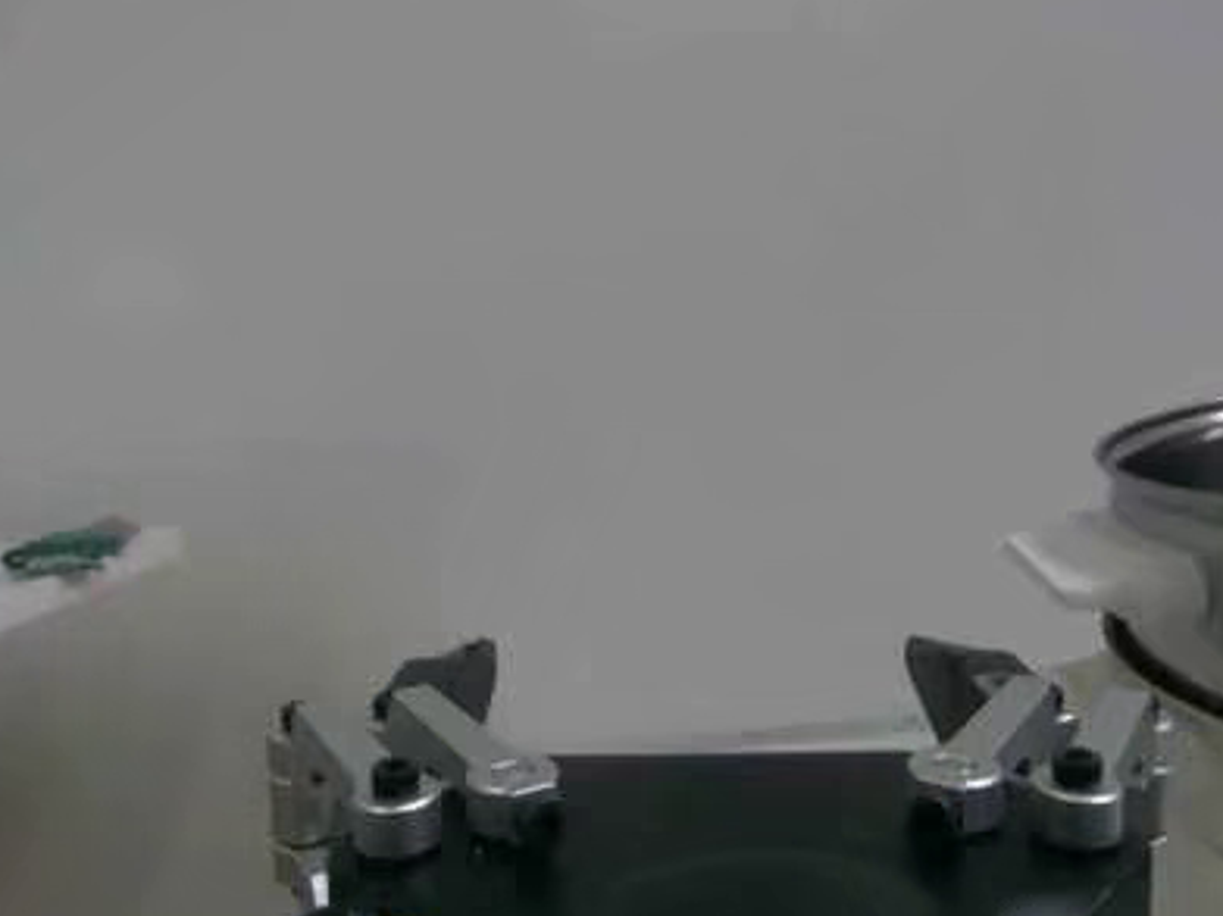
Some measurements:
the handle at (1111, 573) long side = 2.9 inches
